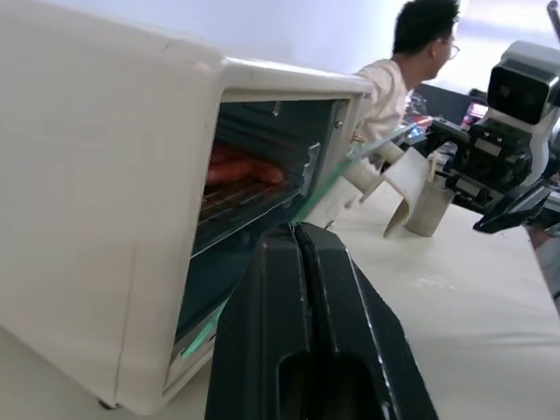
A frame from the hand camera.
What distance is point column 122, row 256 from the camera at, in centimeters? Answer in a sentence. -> The estimated depth of point column 122, row 256 from the camera is 14.6 centimeters.
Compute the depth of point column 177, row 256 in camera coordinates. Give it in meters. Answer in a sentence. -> Point column 177, row 256 has a depth from the camera of 0.135 meters.
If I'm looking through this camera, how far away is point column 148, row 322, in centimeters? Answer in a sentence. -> From the lens, point column 148, row 322 is about 15.3 centimeters away.
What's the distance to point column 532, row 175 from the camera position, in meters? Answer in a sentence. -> Point column 532, row 175 is at a depth of 0.290 meters.
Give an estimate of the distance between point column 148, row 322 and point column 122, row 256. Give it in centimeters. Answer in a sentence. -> Taking depth into account, point column 148, row 322 and point column 122, row 256 are 2.9 centimeters apart.
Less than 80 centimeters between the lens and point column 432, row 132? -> Yes
